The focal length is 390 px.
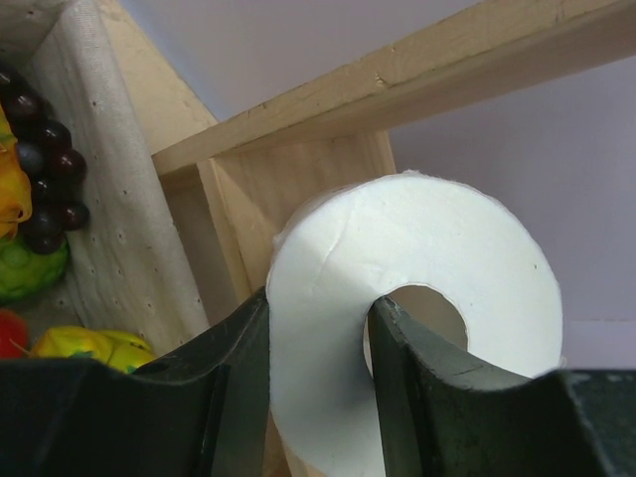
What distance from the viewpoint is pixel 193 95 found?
44.7 cm

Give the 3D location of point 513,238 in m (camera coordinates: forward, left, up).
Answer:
(0.128, -0.062, 0.002)

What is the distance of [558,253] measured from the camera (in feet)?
1.583

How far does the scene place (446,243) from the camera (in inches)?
4.95

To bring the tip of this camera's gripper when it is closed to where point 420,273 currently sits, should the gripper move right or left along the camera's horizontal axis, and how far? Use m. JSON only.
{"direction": "right", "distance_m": 0.032}

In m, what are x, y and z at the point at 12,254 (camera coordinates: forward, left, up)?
(0.242, 0.196, -0.006)

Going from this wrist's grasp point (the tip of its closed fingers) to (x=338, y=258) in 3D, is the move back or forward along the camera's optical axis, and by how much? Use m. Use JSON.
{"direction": "back", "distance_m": 0.025}

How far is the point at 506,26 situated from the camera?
0.366ft

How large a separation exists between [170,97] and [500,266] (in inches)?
16.12

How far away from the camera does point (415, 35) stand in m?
0.127

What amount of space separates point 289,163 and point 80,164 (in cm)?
12.7

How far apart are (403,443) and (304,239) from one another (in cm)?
6.6

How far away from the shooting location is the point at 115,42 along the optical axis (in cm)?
38.3

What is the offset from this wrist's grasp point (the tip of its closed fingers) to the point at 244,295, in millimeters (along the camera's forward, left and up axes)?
(73, 45, -11)

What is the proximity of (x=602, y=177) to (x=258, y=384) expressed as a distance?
1.421 ft

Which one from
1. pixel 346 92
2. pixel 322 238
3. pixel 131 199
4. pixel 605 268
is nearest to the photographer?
pixel 322 238

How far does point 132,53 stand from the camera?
0.395m

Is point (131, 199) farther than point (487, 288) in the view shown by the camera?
Yes

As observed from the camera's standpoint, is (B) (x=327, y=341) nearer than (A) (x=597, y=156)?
Yes

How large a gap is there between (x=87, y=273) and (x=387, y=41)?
1.032ft

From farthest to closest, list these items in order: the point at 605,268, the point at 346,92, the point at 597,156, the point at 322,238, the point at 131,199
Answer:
the point at 605,268 > the point at 597,156 > the point at 131,199 > the point at 346,92 > the point at 322,238

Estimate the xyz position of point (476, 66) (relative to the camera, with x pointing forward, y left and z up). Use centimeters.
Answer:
(13.0, -5.1, 6.0)

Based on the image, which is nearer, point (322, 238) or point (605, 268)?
point (322, 238)

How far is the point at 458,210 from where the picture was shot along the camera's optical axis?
0.409 ft

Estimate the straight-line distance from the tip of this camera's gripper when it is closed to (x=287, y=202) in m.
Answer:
0.110

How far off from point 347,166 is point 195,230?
0.123 m

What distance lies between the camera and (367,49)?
1.172 feet
